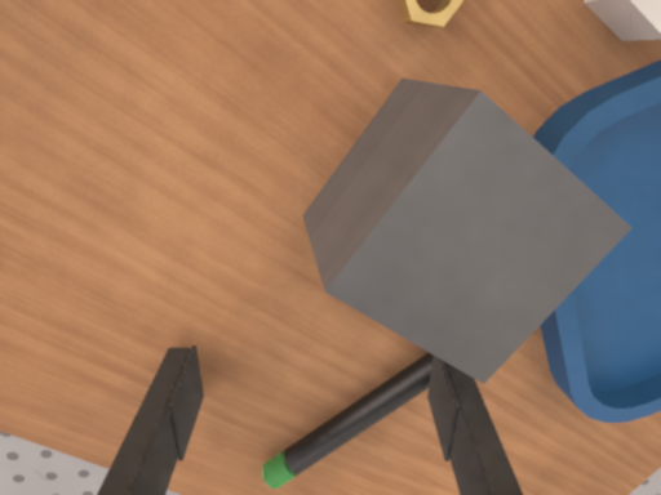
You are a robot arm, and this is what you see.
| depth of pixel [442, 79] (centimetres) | 11 |
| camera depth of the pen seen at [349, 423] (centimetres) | 14 |
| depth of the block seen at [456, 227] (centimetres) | 8 |
